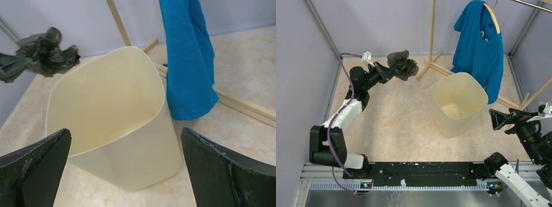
Does aligning the hand with the bin at 141,159 involve moving right?
a) No
b) Yes
b
Determine if the end effector, advanced 3 inches along its pointing direction, would still be short of the bin at 141,159.
a) No
b) Yes
a
